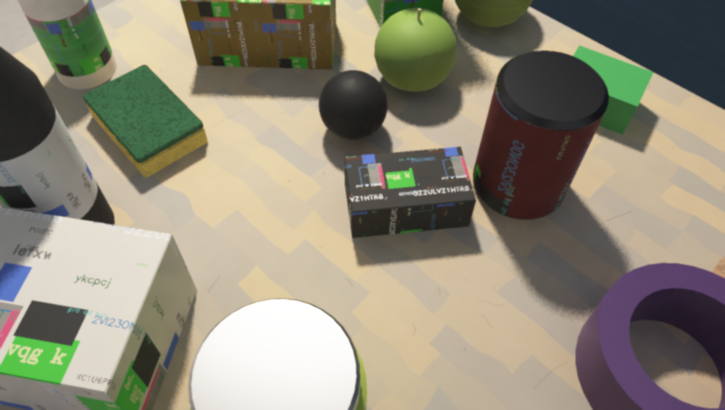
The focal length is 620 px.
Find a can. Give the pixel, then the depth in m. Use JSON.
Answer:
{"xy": [537, 132], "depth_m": 0.399}

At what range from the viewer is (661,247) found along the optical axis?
46.8cm

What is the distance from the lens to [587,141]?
0.415 m

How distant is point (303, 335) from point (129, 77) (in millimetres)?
339

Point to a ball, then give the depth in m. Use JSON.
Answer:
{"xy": [353, 105], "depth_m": 0.481}

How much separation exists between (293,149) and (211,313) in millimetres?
157

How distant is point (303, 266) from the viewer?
45.5cm

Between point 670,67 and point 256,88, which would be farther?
point 670,67

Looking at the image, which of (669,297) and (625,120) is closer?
(669,297)

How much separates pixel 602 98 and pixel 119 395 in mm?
343

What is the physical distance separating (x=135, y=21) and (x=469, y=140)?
348 mm

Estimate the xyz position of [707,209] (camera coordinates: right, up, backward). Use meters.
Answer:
(0.271, -0.004, -0.488)

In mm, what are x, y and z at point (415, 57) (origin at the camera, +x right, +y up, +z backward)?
(43, 121, -509)

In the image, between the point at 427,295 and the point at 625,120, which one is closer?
the point at 427,295

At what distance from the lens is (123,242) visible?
377mm

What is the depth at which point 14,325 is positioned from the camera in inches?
13.61

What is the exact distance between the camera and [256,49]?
556 millimetres

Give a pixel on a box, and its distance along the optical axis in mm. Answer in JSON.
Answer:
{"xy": [408, 191], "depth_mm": 451}

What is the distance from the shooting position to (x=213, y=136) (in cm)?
52.6

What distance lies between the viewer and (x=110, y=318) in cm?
34.9
